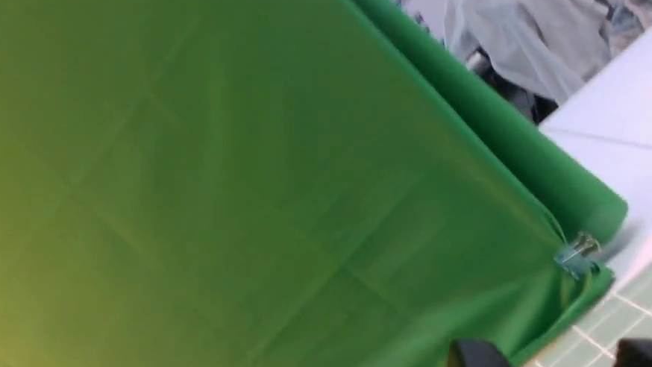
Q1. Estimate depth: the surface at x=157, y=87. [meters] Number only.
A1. 0.684

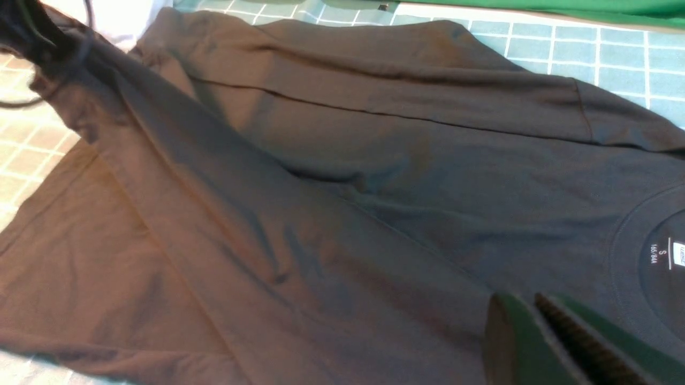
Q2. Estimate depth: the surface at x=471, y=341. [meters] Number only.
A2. 0.377

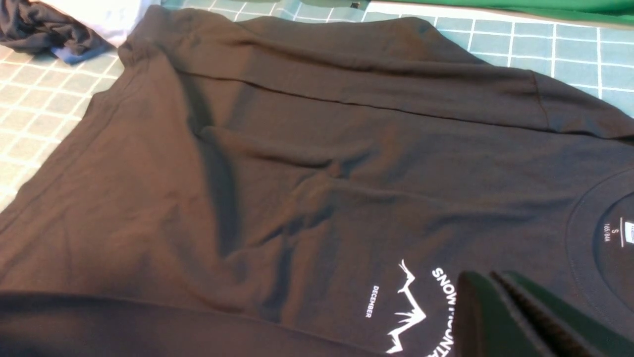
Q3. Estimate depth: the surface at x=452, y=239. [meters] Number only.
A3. 0.414

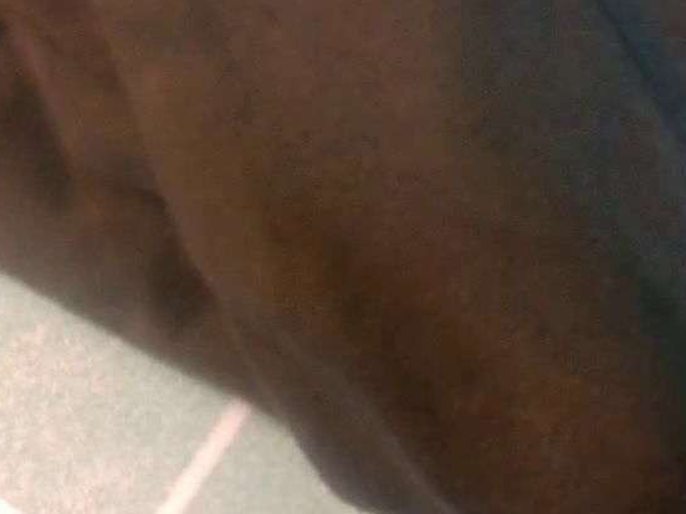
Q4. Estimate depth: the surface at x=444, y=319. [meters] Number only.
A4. 0.143

